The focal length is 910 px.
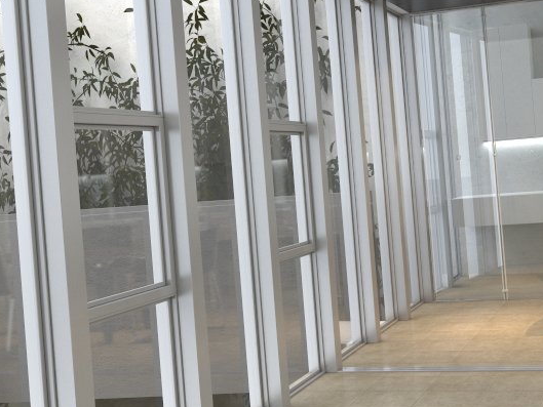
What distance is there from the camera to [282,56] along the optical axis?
567cm

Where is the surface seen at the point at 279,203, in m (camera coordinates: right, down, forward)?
(0.05, 0.00, 5.48)

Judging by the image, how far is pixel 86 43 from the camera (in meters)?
3.73

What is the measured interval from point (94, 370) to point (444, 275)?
524 centimetres

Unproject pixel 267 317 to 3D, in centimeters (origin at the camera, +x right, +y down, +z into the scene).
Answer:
(-2, 62, 506)

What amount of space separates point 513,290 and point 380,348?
2115 mm

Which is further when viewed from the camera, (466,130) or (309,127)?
(466,130)

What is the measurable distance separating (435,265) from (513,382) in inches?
129

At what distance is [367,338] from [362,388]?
1354 mm

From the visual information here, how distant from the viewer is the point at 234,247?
488 centimetres

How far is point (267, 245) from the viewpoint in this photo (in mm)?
5030

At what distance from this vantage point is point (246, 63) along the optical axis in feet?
16.4

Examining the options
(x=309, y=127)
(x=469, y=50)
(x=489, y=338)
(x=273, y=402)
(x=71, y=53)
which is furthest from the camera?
(x=469, y=50)

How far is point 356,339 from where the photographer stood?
6660 millimetres

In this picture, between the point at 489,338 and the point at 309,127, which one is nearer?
the point at 309,127

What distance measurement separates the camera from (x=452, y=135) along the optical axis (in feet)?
27.1

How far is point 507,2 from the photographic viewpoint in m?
7.96

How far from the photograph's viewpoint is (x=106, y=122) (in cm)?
377

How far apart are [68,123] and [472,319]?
15.6 ft

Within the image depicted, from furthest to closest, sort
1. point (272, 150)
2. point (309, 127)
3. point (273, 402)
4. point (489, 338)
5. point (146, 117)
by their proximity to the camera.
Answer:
point (489, 338), point (309, 127), point (272, 150), point (273, 402), point (146, 117)

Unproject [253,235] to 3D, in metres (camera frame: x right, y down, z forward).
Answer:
(-0.10, 0.17, 5.05)

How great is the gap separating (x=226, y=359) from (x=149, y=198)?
106 cm
